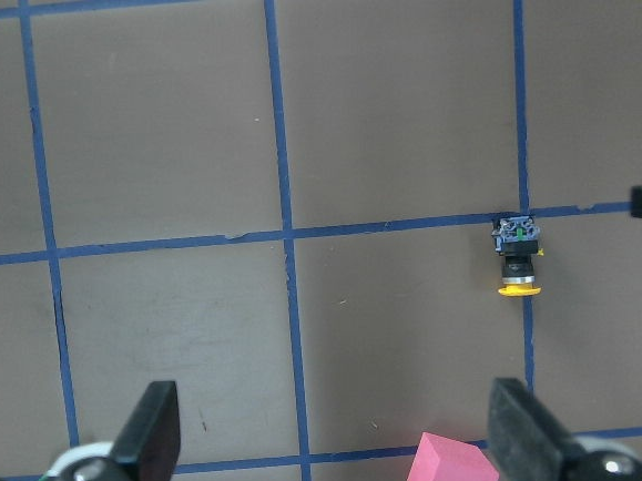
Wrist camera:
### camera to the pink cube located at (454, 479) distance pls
18.8 inches

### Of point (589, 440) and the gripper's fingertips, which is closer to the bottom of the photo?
point (589, 440)

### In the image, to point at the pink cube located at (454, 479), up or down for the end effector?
down

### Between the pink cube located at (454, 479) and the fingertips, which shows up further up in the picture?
the fingertips

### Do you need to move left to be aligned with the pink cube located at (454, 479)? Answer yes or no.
no

